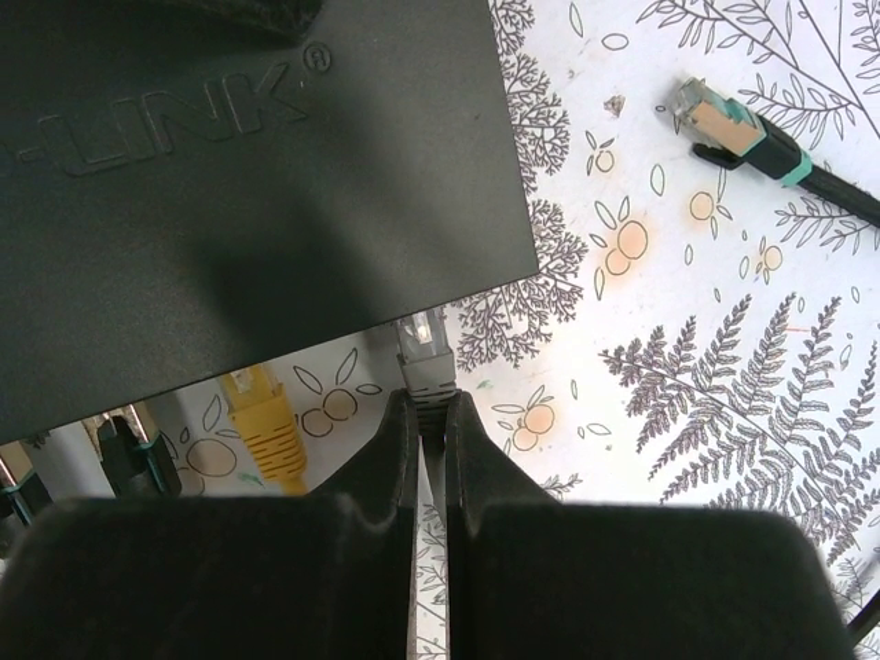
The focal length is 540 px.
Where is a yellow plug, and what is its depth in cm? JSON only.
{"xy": [261, 413], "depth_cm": 12.9}
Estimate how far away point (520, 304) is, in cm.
15.3
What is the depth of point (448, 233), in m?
0.114
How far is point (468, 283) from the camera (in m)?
0.120
